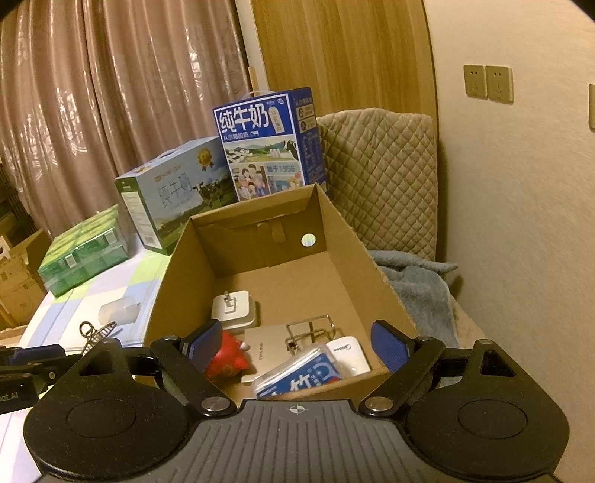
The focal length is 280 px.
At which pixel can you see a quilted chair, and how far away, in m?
[376, 167], 0.692 m

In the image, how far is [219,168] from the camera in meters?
0.676

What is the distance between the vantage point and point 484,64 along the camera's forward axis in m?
0.426

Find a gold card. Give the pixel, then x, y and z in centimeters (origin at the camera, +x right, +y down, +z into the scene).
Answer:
(268, 345), at (-3.7, 10.9, 33.1)

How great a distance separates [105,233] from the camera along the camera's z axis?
0.554m

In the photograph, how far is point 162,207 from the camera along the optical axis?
54.9 cm

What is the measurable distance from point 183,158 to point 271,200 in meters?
0.306

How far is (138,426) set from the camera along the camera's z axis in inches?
1.72

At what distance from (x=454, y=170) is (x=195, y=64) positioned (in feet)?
4.178

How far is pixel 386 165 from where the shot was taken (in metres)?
0.691

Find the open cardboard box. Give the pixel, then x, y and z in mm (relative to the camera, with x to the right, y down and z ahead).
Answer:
(376, 275), at (66, 15, 231)

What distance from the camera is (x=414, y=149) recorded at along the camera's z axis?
673 millimetres

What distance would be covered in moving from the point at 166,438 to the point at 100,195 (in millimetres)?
1826

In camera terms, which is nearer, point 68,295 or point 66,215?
point 68,295

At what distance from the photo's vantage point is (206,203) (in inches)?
26.00

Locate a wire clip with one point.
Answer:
[312, 330]

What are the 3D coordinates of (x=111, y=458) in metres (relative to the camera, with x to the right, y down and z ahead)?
(-0.035, 0.038, 0.033)

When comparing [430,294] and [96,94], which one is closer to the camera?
[430,294]

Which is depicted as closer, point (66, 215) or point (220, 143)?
point (220, 143)

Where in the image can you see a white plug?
[234,310]

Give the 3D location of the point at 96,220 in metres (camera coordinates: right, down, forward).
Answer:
(-0.585, -0.106, 0.648)

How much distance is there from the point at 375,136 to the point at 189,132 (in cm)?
108.0

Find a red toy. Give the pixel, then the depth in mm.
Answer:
(227, 360), 286 mm
